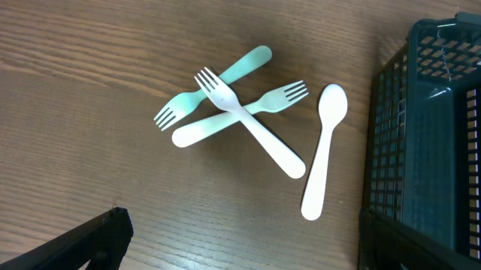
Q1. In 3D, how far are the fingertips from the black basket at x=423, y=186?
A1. 27.2 centimeters.

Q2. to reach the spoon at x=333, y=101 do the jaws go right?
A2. Yes.

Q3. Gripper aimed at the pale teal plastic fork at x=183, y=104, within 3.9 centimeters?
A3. No.

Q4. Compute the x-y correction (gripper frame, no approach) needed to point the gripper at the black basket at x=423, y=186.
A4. Right by 20.5 centimeters, then down by 9.9 centimeters.

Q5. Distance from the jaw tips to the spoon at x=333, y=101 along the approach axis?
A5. 20.5 centimeters.

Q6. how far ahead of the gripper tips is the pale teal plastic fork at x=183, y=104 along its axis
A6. 19.0 centimeters.

